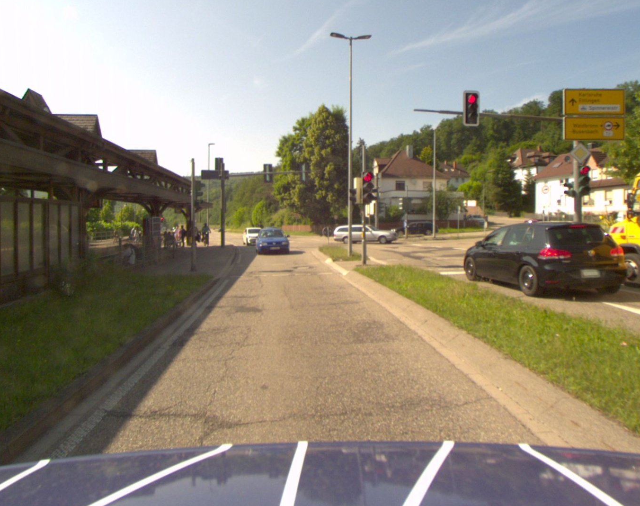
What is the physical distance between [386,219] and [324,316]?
46175 mm

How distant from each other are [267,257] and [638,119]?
76.0ft

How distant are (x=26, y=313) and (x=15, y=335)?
1.78m

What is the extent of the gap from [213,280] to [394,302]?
6442 millimetres

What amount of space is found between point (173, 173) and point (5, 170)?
18.1m

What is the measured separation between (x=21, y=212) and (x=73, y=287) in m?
1.96

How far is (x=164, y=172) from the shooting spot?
23.6m

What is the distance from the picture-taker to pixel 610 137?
16348mm

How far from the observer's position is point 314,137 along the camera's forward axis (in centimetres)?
5573

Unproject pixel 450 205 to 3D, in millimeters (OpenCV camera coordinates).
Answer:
(16191, -6064, 54380)

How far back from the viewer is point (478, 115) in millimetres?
16240

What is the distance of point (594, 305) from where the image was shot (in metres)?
8.28

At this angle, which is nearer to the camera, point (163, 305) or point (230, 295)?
point (163, 305)

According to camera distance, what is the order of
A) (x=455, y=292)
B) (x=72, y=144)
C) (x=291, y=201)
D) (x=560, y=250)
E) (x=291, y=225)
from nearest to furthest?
1. (x=560, y=250)
2. (x=455, y=292)
3. (x=72, y=144)
4. (x=291, y=201)
5. (x=291, y=225)

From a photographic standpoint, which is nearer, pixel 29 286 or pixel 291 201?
pixel 29 286

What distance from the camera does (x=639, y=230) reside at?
9.31 meters

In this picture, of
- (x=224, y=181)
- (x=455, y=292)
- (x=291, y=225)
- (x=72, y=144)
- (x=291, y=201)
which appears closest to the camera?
(x=455, y=292)

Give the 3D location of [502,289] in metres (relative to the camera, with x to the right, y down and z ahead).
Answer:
(4.28, 0.84, 10.41)

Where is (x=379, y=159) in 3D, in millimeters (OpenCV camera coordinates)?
(8946, -14204, 65248)

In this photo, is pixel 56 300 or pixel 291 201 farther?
pixel 291 201

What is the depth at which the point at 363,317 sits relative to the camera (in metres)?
7.76

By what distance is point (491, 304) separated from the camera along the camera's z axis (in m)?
7.60

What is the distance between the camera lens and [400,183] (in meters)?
62.2
